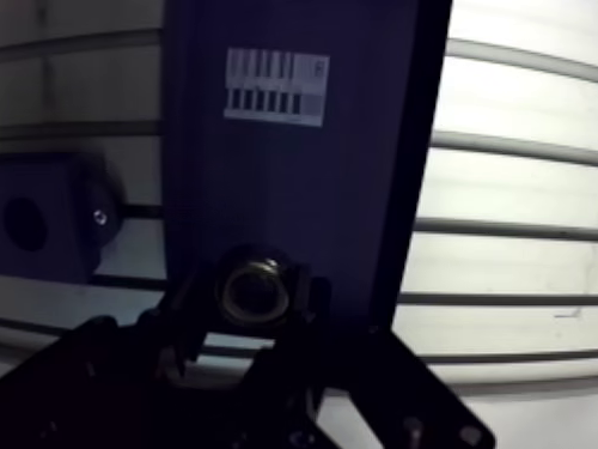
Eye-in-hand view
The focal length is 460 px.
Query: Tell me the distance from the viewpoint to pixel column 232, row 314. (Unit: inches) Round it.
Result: 7 in
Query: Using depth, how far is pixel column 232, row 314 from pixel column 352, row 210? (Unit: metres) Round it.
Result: 0.10 m
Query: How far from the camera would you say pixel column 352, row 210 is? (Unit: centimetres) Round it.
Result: 24 cm
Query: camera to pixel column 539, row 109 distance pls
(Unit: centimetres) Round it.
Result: 22 cm
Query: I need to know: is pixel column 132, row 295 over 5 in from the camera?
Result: yes
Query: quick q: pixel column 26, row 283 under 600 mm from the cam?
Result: yes
